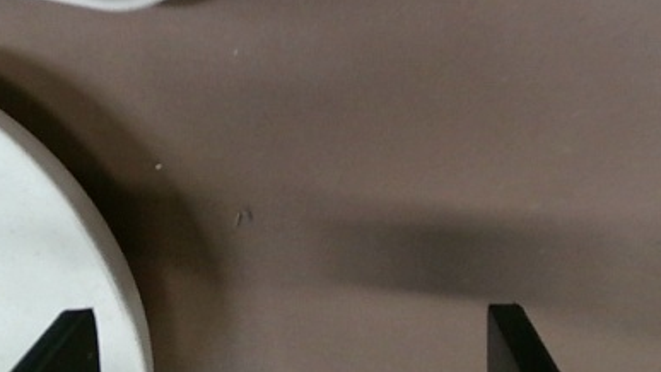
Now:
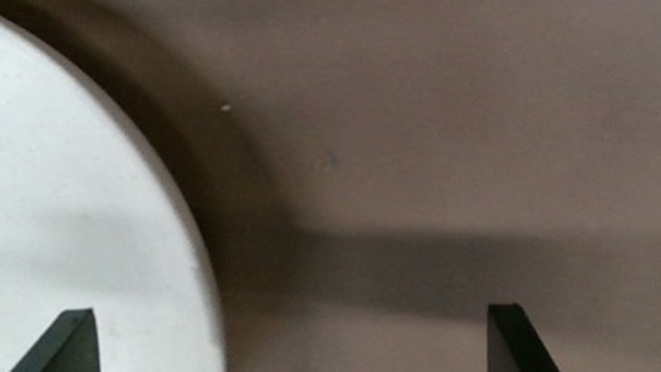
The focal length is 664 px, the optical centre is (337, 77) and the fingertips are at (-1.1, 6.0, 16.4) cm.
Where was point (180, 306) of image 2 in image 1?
[118, 334]
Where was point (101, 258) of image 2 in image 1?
[50, 289]
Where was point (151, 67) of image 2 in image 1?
[95, 130]
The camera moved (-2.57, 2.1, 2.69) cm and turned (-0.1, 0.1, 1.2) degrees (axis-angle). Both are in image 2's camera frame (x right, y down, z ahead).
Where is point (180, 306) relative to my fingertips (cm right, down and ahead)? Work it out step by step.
Match in image 1: (118, 334)
Lens distortion: small
Corrected for the turn = (118, 334) rotated by (0.1, -0.1, -1.2) degrees = (122, 337)
Parallax in x = 122 - 180 = -58 px
Pixels from centre = 122 - 337 = -215 px
Depth = (focal length × move right - pixels from centre × move ahead) / parallax = (664 × (-2.57) - (-215) × 2.69) / (-58) = (-1706.48 - (-578.35)) / (-58) = -1128.13 / (-58) = 19.5 cm
Right of the camera = (x - centre x) × depth / focal length = (180 - 337) × 19.5 / 664 = -4.6 cm
Down from the camera = (y - centre y) × depth / focal length = (306 - 77) × 19.5 / 664 = 6.7 cm
From the fingertips = (right, down, depth) - fingertips = (-4.6, 6.7, 19.5) - (-1.1, 6.0, 16.4) = (-3.5, 0.7, 3.1) cm
Would closing now pinch that exact spot? no
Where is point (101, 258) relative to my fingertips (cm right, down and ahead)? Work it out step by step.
Match in image 1: (50, 289)
Lens distortion: small
Corrected for the turn = (50, 289) rotated by (0.1, -0.1, -1.2) degrees = (53, 294)
Parallax in x = 53 - 101 = -48 px
Pixels from centre = 53 - 337 = -284 px
Depth = (focal length × move right - pixels from centre × move ahead) / parallax = (664 × (-2.57) - (-284) × 2.69) / (-48) = (-1706.48 - (-763.96)) / (-48) = -942.52 / (-48) = 19.6 cm
Right of the camera = (x - centre x) × depth / focal length = (101 - 337) × 19.6 / 664 = -7.0 cm
Down from the camera = (y - centre y) × depth / focal length = (258 - 77) × 19.6 / 664 = 5.3 cm
From the fingertips = (right, down, depth) - fingertips = (-7.0, 5.3, 19.6) - (-1.1, 6.0, 16.4) = (-5.9, -0.7, 3.2) cm
Would closing now pinch that exact spot? no
